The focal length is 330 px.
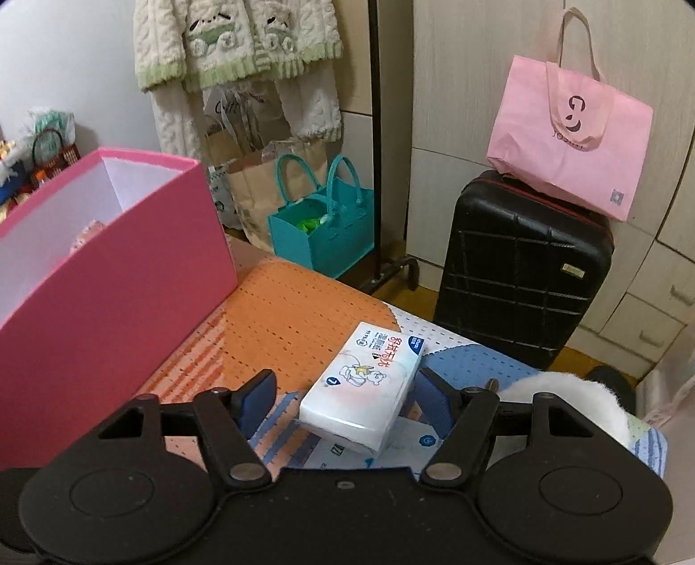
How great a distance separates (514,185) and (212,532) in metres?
0.744

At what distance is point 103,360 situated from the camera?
0.158 m

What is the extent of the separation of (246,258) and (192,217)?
92 mm

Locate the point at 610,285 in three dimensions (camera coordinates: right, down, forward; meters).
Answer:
(0.715, -0.005, 0.697)

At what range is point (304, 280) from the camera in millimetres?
260

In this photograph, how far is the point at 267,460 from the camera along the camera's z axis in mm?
159

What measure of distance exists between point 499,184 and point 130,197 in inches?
25.56

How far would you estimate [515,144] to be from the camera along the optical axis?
0.548m

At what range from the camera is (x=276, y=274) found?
0.265m

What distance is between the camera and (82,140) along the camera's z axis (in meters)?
0.887

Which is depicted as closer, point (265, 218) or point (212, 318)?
point (212, 318)

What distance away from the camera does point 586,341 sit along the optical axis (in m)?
0.843

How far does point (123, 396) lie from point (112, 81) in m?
1.327

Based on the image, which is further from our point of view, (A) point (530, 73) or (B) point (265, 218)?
(B) point (265, 218)

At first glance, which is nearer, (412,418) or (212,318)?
(412,418)

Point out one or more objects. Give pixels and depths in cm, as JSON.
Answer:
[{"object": "white tissue pack", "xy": [366, 394], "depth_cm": 14.6}, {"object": "black suitcase", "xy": [524, 278], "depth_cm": 61.3}, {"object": "wipes pack", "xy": [332, 454], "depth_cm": 16.2}, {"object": "pink tote", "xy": [573, 139], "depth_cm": 47.8}, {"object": "knitted cardigan", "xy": [243, 36], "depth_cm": 61.2}, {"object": "teal bag", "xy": [323, 233], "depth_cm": 86.3}]

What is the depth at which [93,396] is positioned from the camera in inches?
6.10

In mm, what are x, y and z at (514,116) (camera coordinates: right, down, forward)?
(325, -329, 533)
